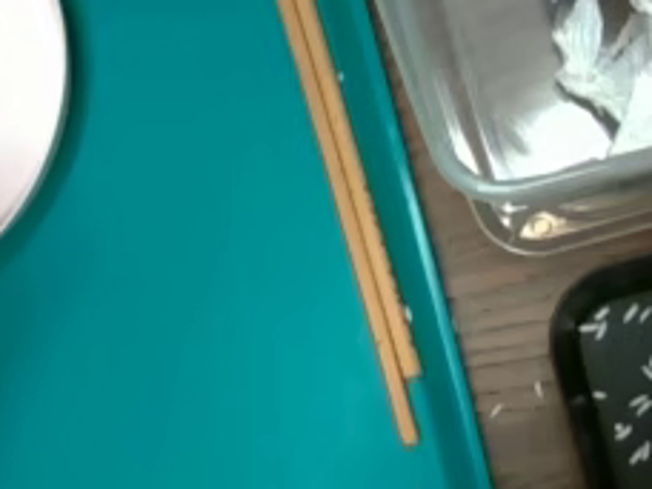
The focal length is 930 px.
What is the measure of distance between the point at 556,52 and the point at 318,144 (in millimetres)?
89

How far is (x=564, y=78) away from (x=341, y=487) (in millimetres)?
165

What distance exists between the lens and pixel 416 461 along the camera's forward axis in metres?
0.34

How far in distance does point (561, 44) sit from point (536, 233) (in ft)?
0.21

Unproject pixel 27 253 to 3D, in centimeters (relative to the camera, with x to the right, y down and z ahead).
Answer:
(-12.8, 0.3, 38.5)

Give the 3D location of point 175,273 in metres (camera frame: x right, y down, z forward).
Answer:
(-0.061, 0.012, 0.369)

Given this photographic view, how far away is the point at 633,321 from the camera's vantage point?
13.02 inches

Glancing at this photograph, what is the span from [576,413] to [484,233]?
0.07m

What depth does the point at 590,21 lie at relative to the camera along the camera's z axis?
334 millimetres

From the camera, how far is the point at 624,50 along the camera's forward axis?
0.33m

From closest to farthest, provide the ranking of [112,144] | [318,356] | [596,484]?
1. [596,484]
2. [318,356]
3. [112,144]

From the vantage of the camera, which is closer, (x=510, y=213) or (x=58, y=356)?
(x=510, y=213)

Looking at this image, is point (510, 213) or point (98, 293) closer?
point (510, 213)

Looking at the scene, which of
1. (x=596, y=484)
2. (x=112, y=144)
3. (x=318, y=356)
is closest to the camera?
(x=596, y=484)

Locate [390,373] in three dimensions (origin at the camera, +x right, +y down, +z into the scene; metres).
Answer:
(0.023, 0.048, 0.346)

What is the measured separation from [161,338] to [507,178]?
0.14m

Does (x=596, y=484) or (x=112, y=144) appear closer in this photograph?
(x=596, y=484)

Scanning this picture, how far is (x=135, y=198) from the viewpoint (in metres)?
0.38

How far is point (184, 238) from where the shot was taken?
370 mm

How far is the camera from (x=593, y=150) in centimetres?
33.5

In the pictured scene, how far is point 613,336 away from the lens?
1.087 ft

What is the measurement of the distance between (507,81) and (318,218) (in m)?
0.08

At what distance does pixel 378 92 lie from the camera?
348 mm
